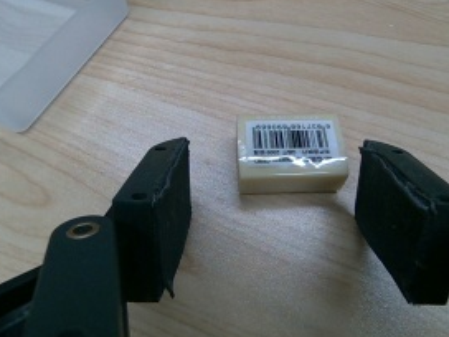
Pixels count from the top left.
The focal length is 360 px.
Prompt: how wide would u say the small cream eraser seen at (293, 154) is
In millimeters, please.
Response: Looks like 30 mm.

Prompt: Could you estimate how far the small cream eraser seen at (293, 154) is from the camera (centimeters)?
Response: The camera is 10.6 cm from the small cream eraser seen at (293, 154).

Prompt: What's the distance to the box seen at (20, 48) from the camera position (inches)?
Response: 5.5 in.

